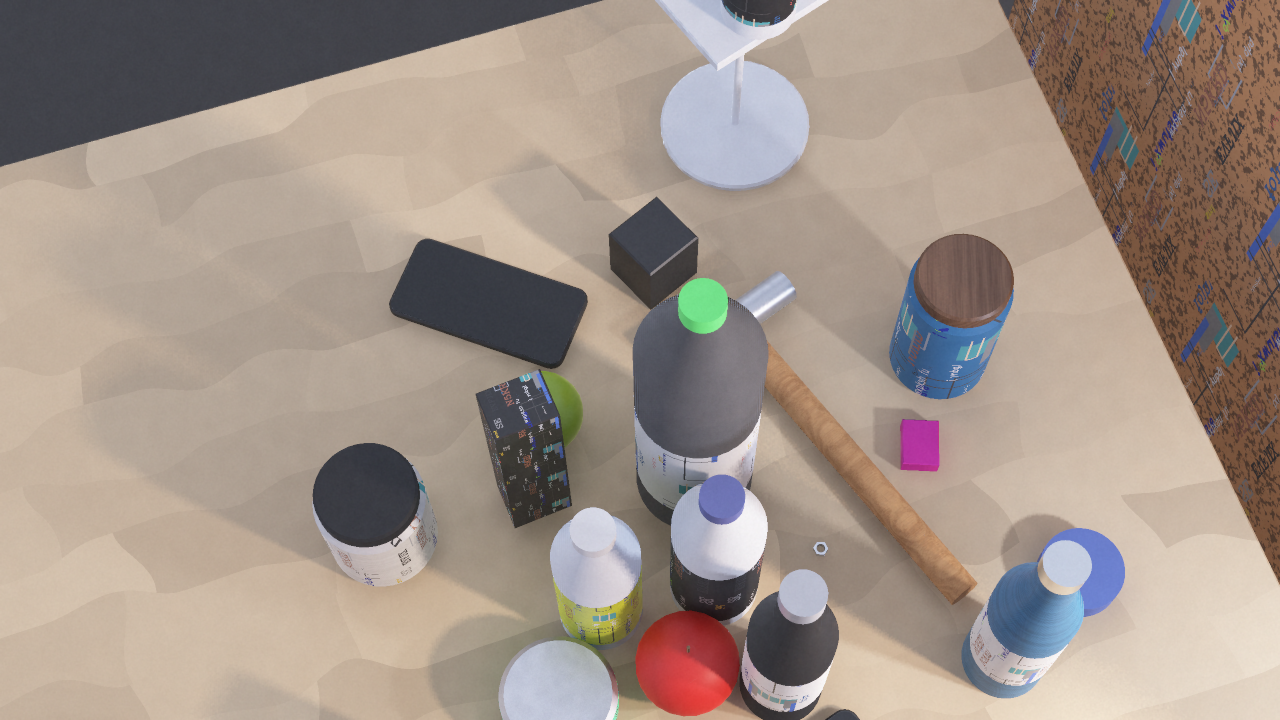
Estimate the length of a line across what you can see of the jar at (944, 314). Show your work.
True size ≈ 7.2 cm
Endpoints: (902, 302), (1000, 330)
Size in the image = √((1000 - 902)² + (330 - 302)²) = 102 px
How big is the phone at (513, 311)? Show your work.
True size ≈ 14.7 cm
Endpoints: (402, 274), (575, 332)
Size in the image = √((575 - 402)² + (332 - 274)²) = 182 px
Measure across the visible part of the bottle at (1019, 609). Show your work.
True size ≈ 5.8 cm
Endpoints: (993, 590), (1066, 644)
Size in the image = √((1066 - 993)² + (644 - 590)²) = 91 px
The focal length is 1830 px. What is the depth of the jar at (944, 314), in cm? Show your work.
Depth = focal length × true size / size in the image = 1830 × 7.2 / 102 = 129.2 cm
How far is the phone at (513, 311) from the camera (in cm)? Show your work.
Depth = focal length × true size / size in the image = 1830 × 14.7 / 182 = 147.8 cm
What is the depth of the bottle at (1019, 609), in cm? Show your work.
Depth = focal length × true size / size in the image = 1830 × 5.8 / 91 = 116.6 cm
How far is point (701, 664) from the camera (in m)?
1.269
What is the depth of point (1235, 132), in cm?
144.2
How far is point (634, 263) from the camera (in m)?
1.405
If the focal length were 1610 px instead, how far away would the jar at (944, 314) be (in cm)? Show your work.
Depth = focal length × true size / size in the image = 1610 × 7.2 / 102 = 113.6 cm
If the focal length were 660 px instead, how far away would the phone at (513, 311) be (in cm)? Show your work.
Depth = focal length × true size / size in the image = 660 × 14.7 / 182 = 53.3 cm
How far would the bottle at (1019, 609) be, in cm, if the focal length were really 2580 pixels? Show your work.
Depth = focal length × true size / size in the image = 2580 × 5.8 / 91 = 164.4 cm
